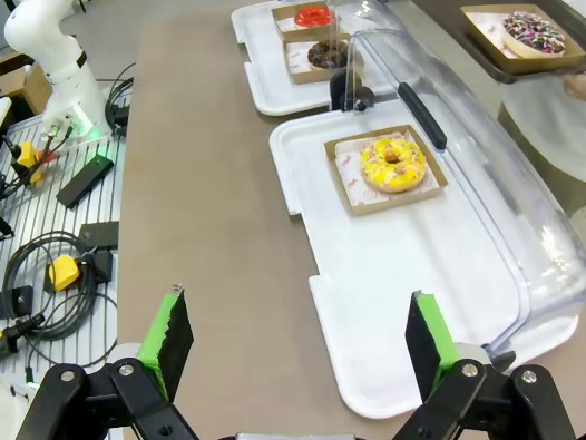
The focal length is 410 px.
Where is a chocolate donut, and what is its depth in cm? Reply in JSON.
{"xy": [328, 54], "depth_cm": 76.4}
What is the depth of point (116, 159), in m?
0.91
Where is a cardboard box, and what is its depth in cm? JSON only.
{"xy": [399, 198], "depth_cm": 53.0}
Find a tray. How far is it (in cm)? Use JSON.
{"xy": [362, 293], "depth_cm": 47.1}
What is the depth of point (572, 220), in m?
1.43
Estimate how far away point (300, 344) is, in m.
0.45
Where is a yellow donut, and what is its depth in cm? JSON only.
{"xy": [392, 162], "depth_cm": 57.0}
